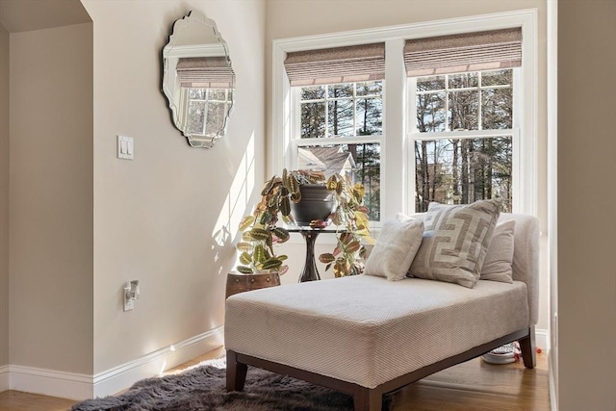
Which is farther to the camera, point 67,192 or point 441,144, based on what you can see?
point 441,144

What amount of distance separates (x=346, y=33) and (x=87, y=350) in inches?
104

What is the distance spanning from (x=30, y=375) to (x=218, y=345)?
3.88 feet

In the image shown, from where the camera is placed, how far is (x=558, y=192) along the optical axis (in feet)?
5.99

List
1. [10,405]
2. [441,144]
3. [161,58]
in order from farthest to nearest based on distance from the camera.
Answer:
[441,144] → [161,58] → [10,405]

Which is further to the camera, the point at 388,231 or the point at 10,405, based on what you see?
the point at 388,231

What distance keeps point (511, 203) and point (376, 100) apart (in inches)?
45.5

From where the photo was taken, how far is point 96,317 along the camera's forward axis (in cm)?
256

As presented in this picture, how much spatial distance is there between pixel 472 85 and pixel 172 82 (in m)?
1.93

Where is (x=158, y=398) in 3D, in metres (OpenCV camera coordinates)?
(-0.65, 0.84, 2.47)

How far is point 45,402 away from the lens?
2.50 m

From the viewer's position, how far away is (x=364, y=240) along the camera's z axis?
387 cm

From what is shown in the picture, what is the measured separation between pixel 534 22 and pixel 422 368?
2370 millimetres

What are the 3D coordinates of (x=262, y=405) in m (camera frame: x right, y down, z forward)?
(-0.19, 0.83, 2.35)

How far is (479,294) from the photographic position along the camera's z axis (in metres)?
2.59

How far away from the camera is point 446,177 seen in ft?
12.4

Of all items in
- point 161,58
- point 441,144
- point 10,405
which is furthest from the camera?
point 441,144

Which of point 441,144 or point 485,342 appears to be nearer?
point 485,342

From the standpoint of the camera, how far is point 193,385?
2.66 metres

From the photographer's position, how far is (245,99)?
3.90m

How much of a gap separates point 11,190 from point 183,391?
126 centimetres

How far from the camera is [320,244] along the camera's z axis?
3.96 metres

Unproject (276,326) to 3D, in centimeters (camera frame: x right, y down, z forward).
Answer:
(-13, 49, 229)
